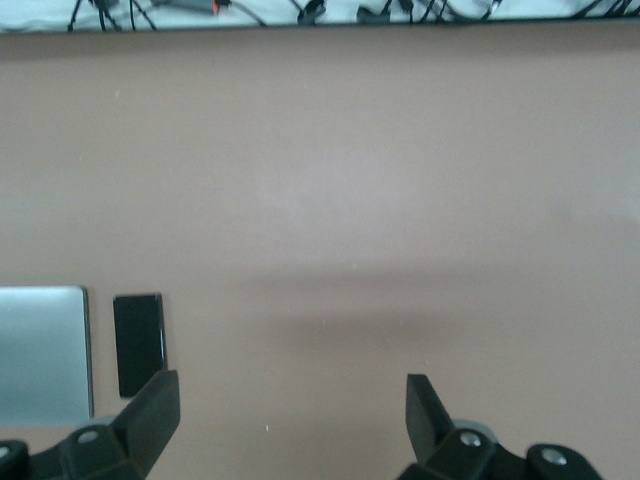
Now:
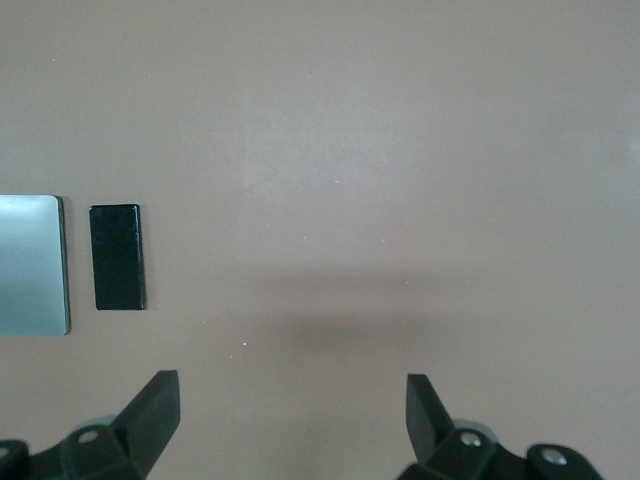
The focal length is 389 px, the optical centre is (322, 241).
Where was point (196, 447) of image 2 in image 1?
out of view
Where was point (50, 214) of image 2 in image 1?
[75, 302]
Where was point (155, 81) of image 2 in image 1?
[176, 174]
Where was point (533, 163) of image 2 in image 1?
[545, 243]
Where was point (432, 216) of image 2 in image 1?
[448, 297]
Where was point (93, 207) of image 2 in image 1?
[117, 297]
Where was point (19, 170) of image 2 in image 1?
[46, 260]
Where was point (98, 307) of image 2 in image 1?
[121, 393]
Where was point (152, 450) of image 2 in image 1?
on the gripper
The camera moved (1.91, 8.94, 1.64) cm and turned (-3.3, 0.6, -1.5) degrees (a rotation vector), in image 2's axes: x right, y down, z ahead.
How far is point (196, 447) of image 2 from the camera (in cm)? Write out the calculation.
In image 1: out of view, so can't triangulate
Estimated depth ≈ 60.0 cm
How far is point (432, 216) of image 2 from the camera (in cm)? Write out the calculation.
In image 1: (448, 297)
Lens distortion: small
Corrected for the turn = (448, 297) rotated by (3.3, -0.6, 1.5) degrees = (441, 277)
Parallax in y = 277 − 216 = 61 px
Pixels from centre = 277 − 241 = 36 px
Depth = (focal length × move down − pixels from centre × move ahead) ÷ parallax = (389 × 8.94 − 36 × 1.64) ÷ 61 = (3477.66 − 59.04) ÷ 61 = 3418.62 ÷ 61 = 56.0 cm
